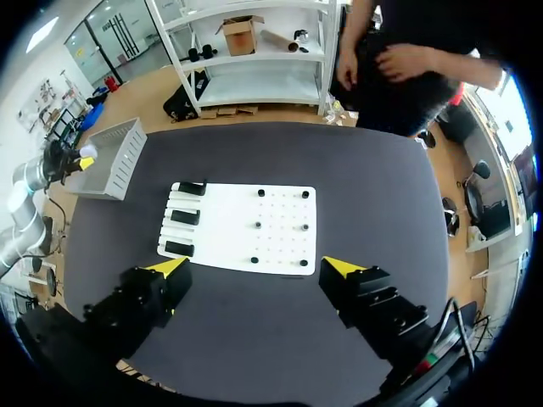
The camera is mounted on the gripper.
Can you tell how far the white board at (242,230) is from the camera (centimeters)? 31.0
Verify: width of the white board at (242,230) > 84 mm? Yes
